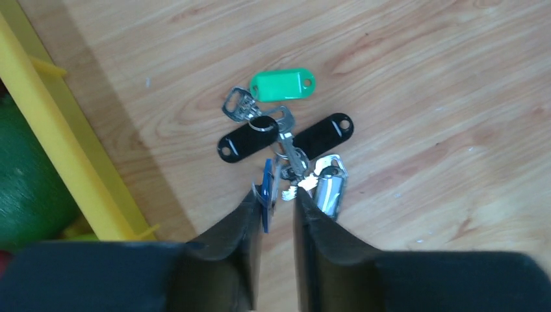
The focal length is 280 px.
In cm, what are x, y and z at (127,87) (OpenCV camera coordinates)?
(-11.3, -5.3, 20.6)

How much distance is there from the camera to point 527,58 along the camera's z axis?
220mm

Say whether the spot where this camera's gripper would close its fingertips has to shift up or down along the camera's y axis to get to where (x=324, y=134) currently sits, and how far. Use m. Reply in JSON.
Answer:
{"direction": "up", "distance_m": 0.035}

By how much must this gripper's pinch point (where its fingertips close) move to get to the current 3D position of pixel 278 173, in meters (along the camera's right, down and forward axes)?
(0.000, -0.007, 0.054)

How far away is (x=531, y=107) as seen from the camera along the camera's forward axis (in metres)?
0.22

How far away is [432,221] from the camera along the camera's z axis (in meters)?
0.22

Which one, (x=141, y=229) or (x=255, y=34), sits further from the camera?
(x=255, y=34)

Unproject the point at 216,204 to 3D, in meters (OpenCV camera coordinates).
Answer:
(-0.048, 0.034, 0.209)

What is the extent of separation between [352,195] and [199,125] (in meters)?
0.13

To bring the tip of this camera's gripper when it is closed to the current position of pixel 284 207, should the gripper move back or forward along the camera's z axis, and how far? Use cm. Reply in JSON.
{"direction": "forward", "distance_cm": 6.2}

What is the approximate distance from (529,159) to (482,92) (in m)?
0.07

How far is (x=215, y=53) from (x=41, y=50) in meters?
0.12

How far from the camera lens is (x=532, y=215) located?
0.726 feet

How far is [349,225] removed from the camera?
8.44 inches

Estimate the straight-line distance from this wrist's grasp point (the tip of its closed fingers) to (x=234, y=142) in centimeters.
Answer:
7.1

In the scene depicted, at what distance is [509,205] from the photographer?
0.723 feet

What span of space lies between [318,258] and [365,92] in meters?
0.18

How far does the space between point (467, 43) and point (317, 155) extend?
0.15 metres

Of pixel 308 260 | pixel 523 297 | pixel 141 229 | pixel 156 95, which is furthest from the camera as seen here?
pixel 156 95

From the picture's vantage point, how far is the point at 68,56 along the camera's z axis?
0.668 feet

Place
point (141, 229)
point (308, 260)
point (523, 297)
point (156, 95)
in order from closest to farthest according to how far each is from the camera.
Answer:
point (523, 297)
point (308, 260)
point (141, 229)
point (156, 95)

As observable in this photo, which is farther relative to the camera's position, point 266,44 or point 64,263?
point 266,44

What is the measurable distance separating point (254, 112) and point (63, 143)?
4.53 inches

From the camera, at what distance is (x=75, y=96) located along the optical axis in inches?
8.02

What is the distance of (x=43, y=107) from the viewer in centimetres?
14.3

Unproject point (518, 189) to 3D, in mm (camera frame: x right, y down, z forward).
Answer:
(189, 25, 221)

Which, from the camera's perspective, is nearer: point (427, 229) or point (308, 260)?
point (308, 260)
